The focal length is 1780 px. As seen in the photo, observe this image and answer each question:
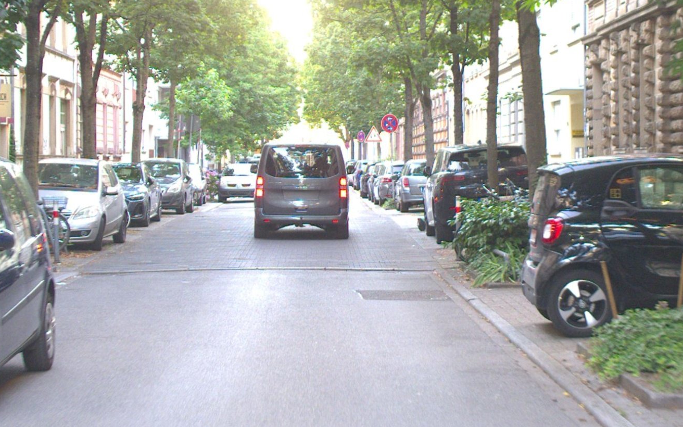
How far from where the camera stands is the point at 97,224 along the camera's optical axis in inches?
1224

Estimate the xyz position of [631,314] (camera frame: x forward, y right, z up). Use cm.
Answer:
(1549, 251, -87)

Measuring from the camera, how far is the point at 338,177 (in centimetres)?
3403

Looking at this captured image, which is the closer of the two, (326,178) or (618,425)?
(618,425)

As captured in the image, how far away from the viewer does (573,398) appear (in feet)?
39.5

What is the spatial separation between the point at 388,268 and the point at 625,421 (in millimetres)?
15542

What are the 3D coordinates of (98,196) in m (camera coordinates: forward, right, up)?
(31.52, -4.31, 0.31)

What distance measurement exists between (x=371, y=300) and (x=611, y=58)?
71.8 feet

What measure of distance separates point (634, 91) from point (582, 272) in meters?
22.7

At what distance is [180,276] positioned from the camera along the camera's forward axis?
2508 centimetres

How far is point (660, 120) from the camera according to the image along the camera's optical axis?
35.3 m

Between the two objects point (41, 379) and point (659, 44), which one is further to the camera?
point (659, 44)

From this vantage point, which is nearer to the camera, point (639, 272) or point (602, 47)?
point (639, 272)

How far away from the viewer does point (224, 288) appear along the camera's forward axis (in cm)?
2224

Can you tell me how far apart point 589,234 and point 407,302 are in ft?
16.8

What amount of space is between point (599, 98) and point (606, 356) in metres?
30.1

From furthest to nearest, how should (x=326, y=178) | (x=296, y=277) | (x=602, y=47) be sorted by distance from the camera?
1. (x=602, y=47)
2. (x=326, y=178)
3. (x=296, y=277)

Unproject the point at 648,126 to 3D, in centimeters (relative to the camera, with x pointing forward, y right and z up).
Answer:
(3569, 614, 174)

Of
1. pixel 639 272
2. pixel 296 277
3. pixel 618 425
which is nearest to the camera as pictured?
pixel 618 425

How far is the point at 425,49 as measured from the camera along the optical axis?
151ft

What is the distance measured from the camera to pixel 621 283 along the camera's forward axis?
533 inches

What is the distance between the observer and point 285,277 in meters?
24.4

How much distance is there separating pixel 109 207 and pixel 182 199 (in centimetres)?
1821
